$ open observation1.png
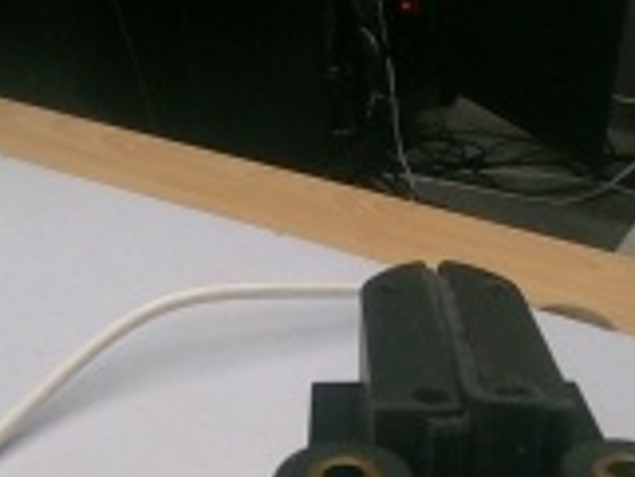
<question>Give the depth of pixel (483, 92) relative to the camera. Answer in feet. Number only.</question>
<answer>6.9</answer>
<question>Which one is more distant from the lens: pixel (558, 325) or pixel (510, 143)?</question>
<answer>pixel (510, 143)</answer>
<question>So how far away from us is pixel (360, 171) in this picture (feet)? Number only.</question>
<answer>6.6</answer>
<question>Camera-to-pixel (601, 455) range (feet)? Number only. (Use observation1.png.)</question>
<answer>0.2</answer>
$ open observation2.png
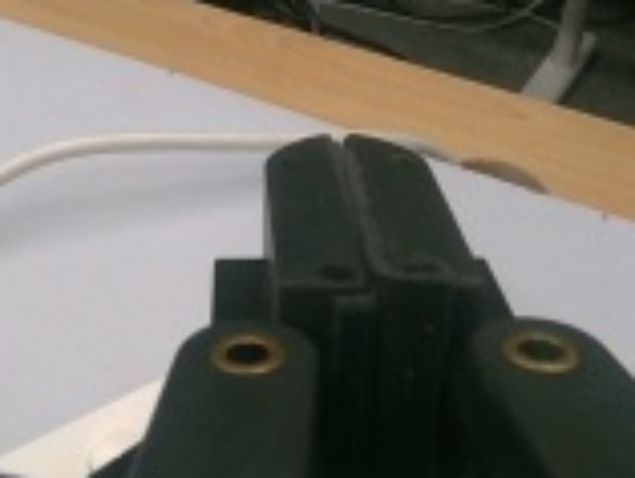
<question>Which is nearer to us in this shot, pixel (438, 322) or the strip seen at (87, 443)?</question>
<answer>pixel (438, 322)</answer>
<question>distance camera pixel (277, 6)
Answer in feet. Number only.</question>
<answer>6.2</answer>
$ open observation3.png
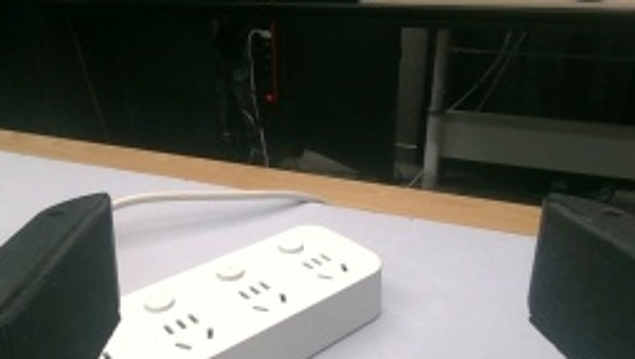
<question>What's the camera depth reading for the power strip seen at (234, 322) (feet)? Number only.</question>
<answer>0.8</answer>
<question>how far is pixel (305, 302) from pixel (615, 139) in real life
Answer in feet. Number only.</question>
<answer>5.2</answer>
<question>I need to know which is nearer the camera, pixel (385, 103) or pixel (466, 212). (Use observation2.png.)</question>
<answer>pixel (466, 212)</answer>
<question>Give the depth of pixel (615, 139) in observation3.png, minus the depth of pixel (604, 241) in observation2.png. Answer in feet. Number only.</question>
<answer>4.2</answer>
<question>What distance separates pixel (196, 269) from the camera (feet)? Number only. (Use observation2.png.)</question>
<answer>1.0</answer>
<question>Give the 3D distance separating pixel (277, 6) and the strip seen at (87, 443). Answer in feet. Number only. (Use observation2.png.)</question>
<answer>5.8</answer>
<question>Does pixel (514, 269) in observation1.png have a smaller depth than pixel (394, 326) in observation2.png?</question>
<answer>no</answer>
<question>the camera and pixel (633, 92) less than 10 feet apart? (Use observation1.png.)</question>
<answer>yes</answer>
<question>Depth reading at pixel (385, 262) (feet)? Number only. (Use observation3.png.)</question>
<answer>1.2</answer>
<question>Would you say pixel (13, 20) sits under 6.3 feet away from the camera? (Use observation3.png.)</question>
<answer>yes</answer>
